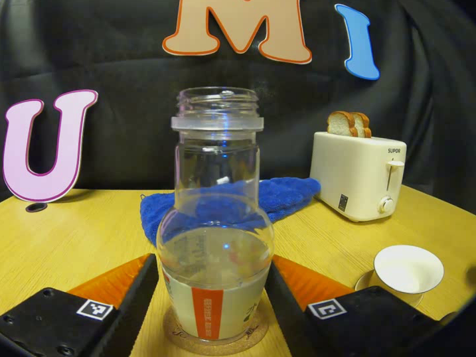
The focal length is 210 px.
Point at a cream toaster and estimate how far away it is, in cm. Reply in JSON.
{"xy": [357, 163], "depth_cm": 28.0}
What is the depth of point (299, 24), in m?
0.372
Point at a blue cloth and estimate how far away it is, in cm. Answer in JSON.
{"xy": [286, 193], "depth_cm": 36.7}
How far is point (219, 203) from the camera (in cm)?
9.4
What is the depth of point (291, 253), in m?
0.236
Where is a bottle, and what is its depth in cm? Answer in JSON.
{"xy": [215, 228], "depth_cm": 9.3}
